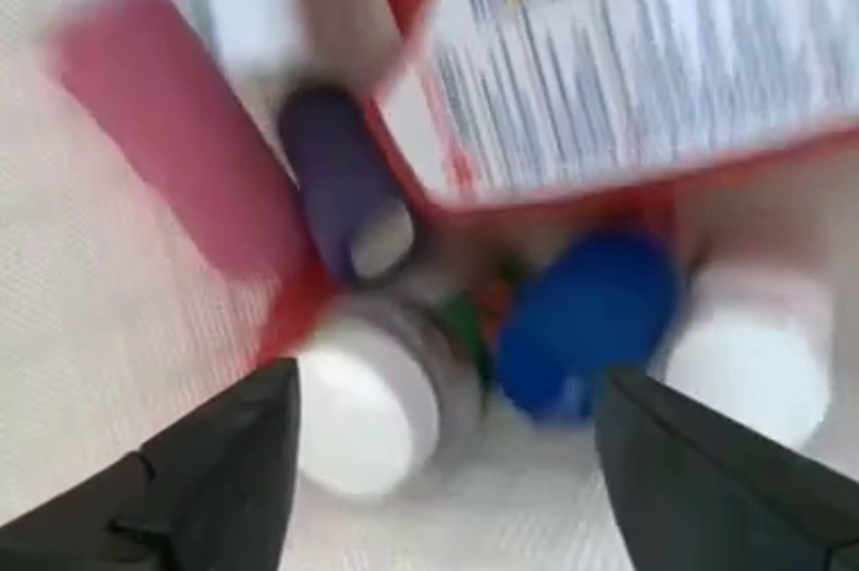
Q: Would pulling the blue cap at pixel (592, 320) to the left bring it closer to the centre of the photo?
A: Yes.
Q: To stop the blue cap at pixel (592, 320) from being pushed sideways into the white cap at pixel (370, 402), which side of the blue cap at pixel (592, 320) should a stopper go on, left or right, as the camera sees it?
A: Left.
